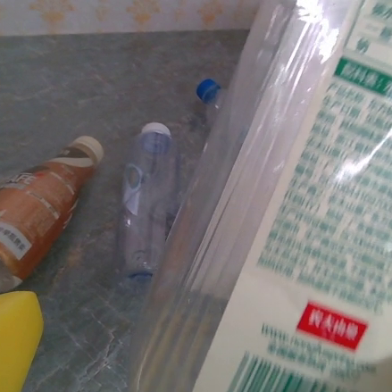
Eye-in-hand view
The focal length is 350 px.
[INFO] the white-labelled bottle at (349, 188) lateral position vs fingertips: right by 24 mm
[INFO] wrist-cam vertical offset from the gripper axis to the white-labelled bottle at (349, 188): up by 43 mm
